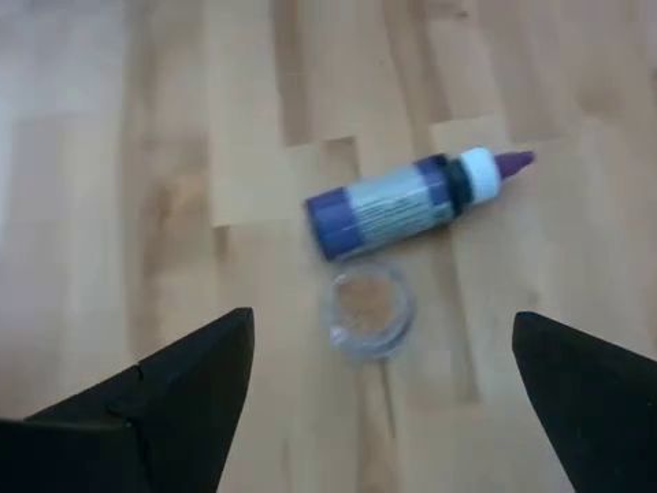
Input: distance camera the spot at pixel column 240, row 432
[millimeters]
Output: Approximately 224 millimeters
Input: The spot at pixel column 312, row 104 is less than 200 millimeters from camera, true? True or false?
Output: False
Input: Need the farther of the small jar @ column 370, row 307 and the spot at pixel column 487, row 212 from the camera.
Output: The spot at pixel column 487, row 212
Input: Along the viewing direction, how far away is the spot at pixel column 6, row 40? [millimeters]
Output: Approximately 317 millimeters
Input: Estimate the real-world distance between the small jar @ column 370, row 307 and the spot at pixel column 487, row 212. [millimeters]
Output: Approximately 105 millimeters
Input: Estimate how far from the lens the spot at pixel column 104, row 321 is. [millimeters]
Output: Approximately 250 millimeters
